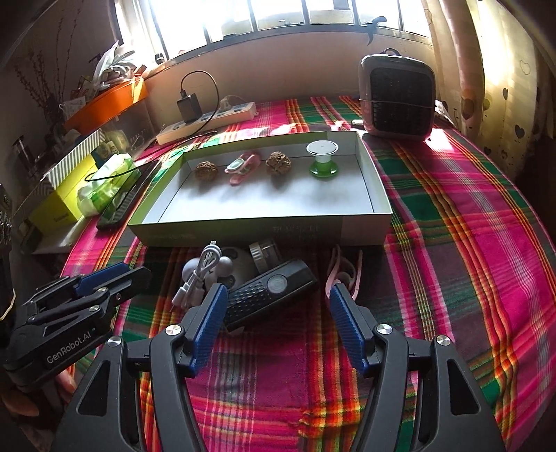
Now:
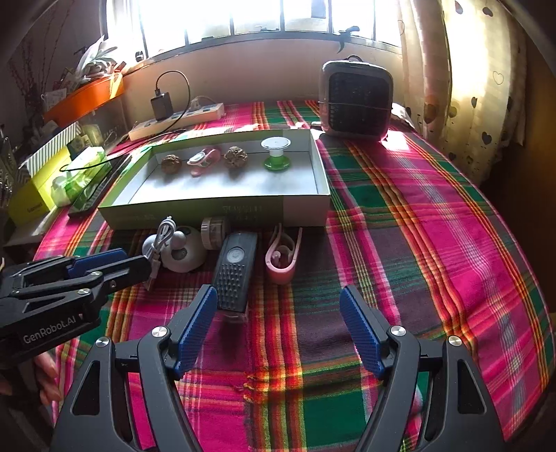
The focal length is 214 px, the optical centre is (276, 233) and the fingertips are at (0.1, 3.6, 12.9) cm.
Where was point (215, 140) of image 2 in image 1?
[253, 144]
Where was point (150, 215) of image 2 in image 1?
[189, 234]
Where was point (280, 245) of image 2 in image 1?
[340, 271]
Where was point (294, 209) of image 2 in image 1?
[353, 229]
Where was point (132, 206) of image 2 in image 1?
[166, 224]
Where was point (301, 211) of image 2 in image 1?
[360, 231]
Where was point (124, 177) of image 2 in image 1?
[155, 188]
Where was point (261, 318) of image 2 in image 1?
[319, 352]
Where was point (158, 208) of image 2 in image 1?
[197, 226]
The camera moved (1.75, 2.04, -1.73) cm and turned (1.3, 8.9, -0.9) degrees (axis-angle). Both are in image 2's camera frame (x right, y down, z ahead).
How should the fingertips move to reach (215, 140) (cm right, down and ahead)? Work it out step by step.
Same point in image 1: (253, 144)
Lens distortion: too large to triangulate
Estimated depth ≈ 26.8 cm
Right of the camera ≈ -8.4 cm
Down from the camera ≈ -12.9 cm
From the fingertips = (right, down, depth) − fingertips = (-8.4, -12.9, 26.8) − (0.1, 3.6, 12.9) = (-8.5, -16.5, 13.9) cm
Is that point where the fingertips would close? no
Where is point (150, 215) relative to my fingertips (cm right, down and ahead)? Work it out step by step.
Same point in image 1: (189, 234)
Lens distortion: too large to triangulate
Estimated depth ≈ 17.9 cm
Right of the camera ≈ -12.0 cm
Down from the camera ≈ -1.7 cm
From the fingertips = (right, down, depth) − fingertips = (-12.0, -1.7, 17.9) − (0.1, 3.6, 12.9) = (-12.1, -5.3, 5.0) cm
Is that point where the fingertips would close? no
